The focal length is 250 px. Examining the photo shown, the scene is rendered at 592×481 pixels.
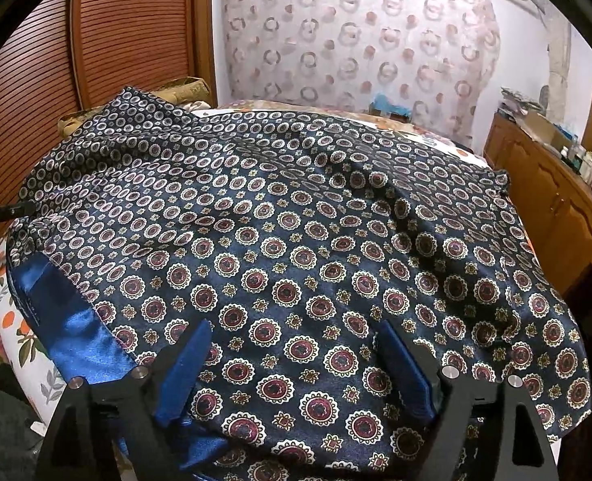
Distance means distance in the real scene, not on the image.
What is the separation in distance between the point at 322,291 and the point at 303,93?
6.857ft

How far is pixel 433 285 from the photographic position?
5.57 inches

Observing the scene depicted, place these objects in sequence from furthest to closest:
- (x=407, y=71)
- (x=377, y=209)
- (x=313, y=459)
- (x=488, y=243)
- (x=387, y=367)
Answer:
(x=407, y=71), (x=377, y=209), (x=488, y=243), (x=387, y=367), (x=313, y=459)

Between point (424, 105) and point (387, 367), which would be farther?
point (424, 105)

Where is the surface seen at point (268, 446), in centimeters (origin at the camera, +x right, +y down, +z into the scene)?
(-1.1, 8.1, 7.4)

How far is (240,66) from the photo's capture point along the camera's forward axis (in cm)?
178.4

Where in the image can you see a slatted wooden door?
[114, 44]

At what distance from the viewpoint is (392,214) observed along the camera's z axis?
18.1cm

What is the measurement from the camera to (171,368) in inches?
2.71

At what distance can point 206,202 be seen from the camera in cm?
19.5

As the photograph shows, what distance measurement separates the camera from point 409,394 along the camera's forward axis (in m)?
0.072

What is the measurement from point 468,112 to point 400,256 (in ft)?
6.714

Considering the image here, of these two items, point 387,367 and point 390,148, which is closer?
point 387,367

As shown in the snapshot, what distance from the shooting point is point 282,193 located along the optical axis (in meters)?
0.198

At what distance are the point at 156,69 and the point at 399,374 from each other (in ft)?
4.575

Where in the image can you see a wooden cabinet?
(548,206)

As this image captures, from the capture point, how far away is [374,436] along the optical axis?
3.08 inches

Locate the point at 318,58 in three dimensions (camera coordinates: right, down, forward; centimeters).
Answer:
(17.3, -142.4, 158.8)

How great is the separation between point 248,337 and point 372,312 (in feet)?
0.219
